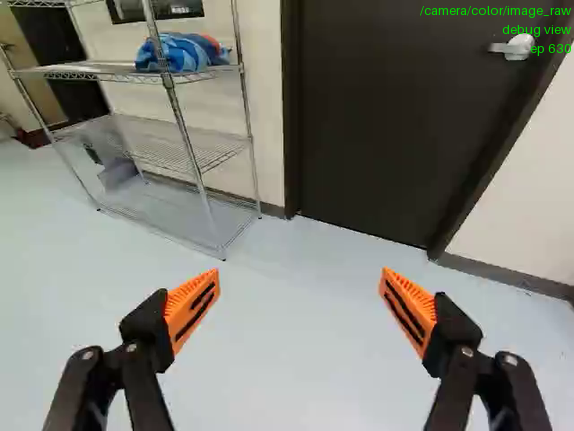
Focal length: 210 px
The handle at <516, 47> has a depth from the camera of 0.630 m.
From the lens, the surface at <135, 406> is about 0.078 m away.
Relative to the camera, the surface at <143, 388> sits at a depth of 0.084 m.
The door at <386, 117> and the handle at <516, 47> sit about 0.423 m from each other.
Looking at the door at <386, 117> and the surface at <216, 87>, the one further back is the surface at <216, 87>.
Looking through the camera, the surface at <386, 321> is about 0.947 m away.
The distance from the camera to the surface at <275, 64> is 0.912 m.
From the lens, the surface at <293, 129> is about 1.066 m away.
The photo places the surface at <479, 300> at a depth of 1.024 m.
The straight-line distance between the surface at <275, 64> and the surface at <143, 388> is 1.116 m.
